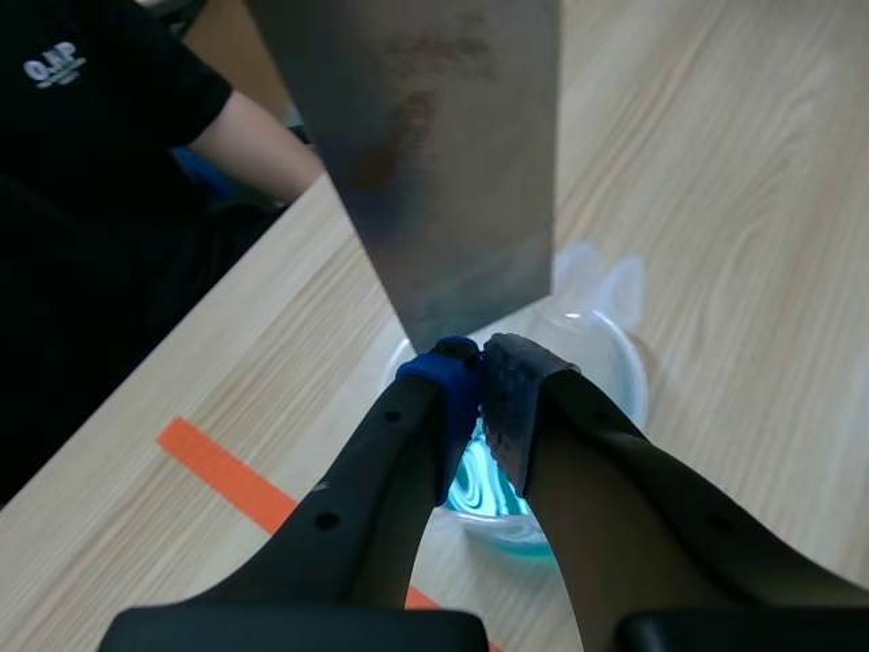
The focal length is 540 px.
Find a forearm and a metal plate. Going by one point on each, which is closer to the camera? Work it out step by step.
Forearm: pixel (246, 141), depth ~ 63.8 cm
Metal plate: pixel (424, 98), depth ~ 8.4 cm
Depths: 8.4 < 63.8
Closer to the camera: metal plate
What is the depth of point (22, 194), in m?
0.447
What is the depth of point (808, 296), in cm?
27.2
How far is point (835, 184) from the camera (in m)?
0.308
